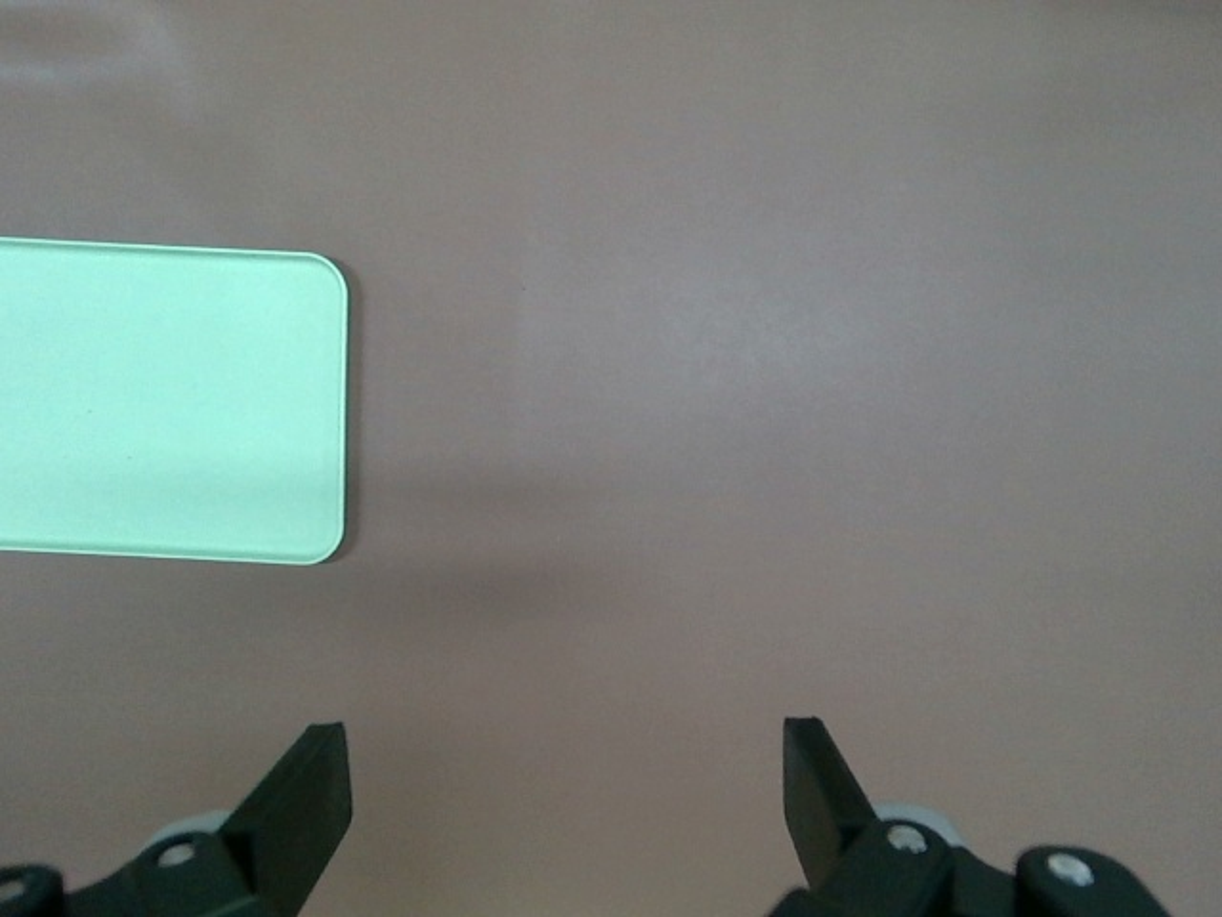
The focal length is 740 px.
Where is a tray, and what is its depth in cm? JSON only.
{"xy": [172, 377], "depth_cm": 63.0}
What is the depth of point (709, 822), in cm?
66.9
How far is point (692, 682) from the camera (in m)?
0.656
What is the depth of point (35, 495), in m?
0.637
